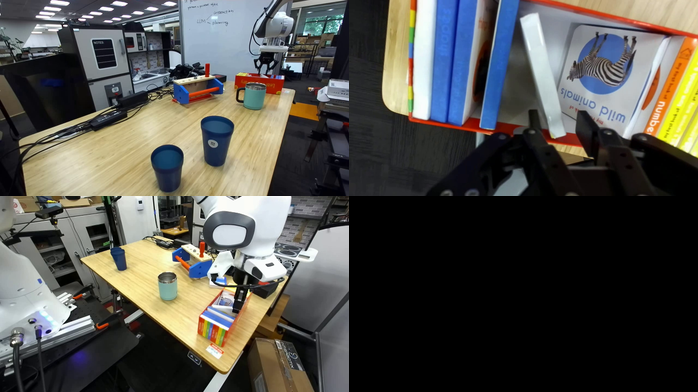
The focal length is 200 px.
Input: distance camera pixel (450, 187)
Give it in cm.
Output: 8.2 cm
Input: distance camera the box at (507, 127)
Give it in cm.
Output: 17.8 cm
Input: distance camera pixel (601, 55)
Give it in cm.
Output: 19.5 cm
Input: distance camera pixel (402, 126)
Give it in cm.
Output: 111.8 cm
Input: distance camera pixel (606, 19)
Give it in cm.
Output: 14.6 cm
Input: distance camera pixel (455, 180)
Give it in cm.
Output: 8.5 cm
